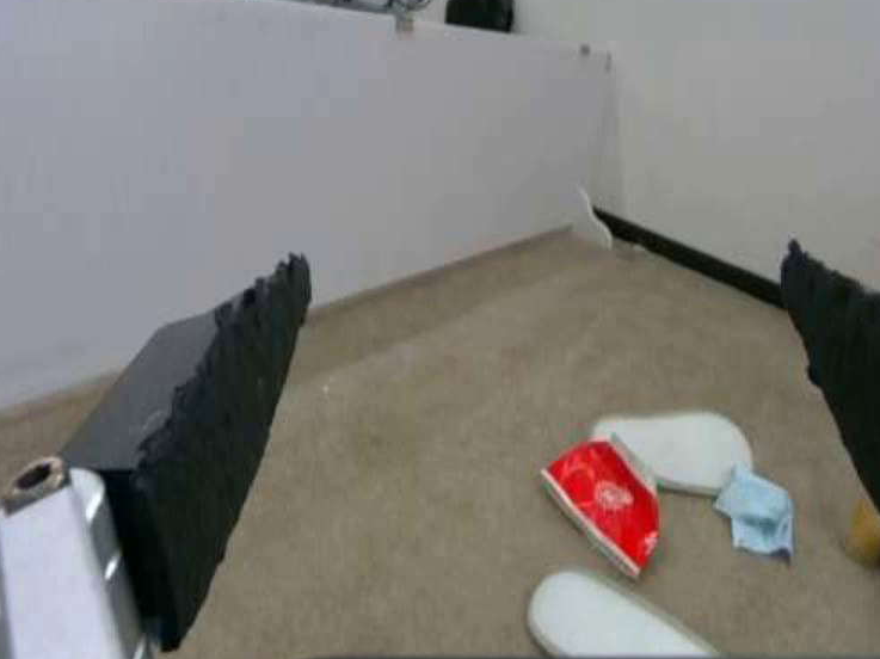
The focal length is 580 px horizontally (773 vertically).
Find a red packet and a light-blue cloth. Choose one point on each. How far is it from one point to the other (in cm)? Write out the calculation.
Red packet: pixel (598, 480), depth ≈ 76.4 cm
Light-blue cloth: pixel (758, 507), depth ≈ 78.9 cm
Gap across the image ≈ 22.5 cm
Depth gap = 78.9 - 76.4 = 2.5 cm
Total distance = √(gap across the image² + depth gap²) = √(22.5² + 2.5²) = 22.6 cm
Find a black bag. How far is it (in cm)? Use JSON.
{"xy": [484, 2], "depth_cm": 195.1}
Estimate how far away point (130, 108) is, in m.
0.743
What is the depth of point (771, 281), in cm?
154.1
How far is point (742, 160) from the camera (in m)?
1.558
